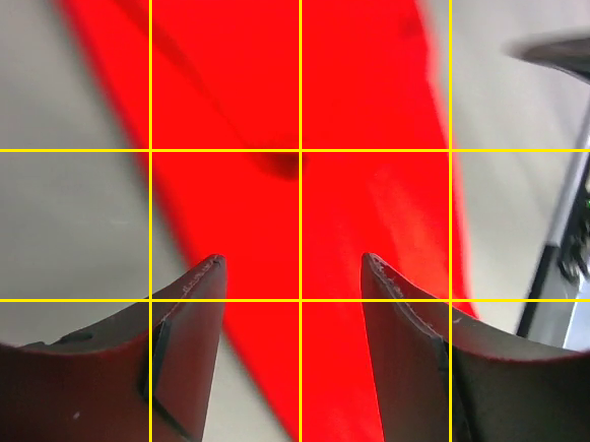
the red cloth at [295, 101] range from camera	20.9 centimetres
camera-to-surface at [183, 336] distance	9.4 centimetres
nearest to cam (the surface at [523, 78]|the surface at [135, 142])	the surface at [135, 142]
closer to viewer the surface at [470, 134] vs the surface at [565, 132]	the surface at [470, 134]
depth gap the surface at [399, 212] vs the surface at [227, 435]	7.5 centimetres
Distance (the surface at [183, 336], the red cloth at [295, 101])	14.9 centimetres
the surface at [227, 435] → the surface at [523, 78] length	42.4 centimetres
